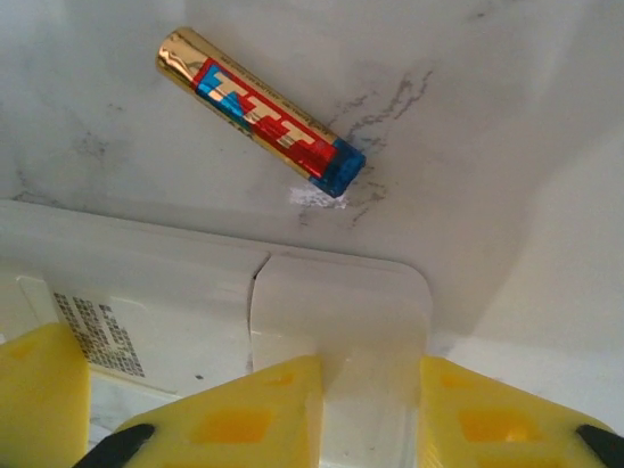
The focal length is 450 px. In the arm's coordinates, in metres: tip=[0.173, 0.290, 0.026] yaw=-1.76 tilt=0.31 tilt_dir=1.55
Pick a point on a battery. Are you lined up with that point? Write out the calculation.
Battery: at (260, 117)
Going straight down, the gripper lands at: (367, 380)
Gap right in the image ≈ -0.021 m
Gap up in the image ≈ 0.052 m
Image right, in the arm's axes = (cos(yaw), sin(yaw)) = (cos(-1.76), sin(-1.76)) = (-0.188, -0.982)
Image up, in the arm's axes = (-sin(yaw), cos(yaw)) = (0.982, -0.188)
Move = gap right × image right + gap up × image up = -0.021 × (-0.188, -0.982) + 0.052 × (0.982, -0.188) = (0.055, 0.011) m
New position = tip + move = (0.173, 0.290) + (0.055, 0.011) = (0.228, 0.301) m
Length of the move = √(0.055² + 0.011²) = 0.056 m
Lined up (within 0.02 m)? 0.056 ≥ 0.02, so no
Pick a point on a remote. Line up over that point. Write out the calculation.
Remote: at (330, 306)
Going straight down, the gripper lands at: (367, 380)
Gap right in the image ≈ -0.007 m
Gap up in the image ≈ 0.017 m
Image right, in the arm's axes = (cos(yaw), sin(yaw)) = (cos(-1.76), sin(-1.76)) = (-0.188, -0.982)
Image up, in the arm's axes = (-sin(yaw), cos(yaw)) = (0.982, -0.188)
Move = gap right × image right + gap up × image up = -0.007 × (-0.188, -0.982) + 0.017 × (0.982, -0.188) = (0.018, 0.004) m
New position = tip + move = (0.173, 0.290) + (0.018, 0.004) = (0.191, 0.294) m
Length of the move = √(0.018² + 0.004²) = 0.018 m
Already lined up (within 0.02 m)? 0.018 < 0.02, so yes
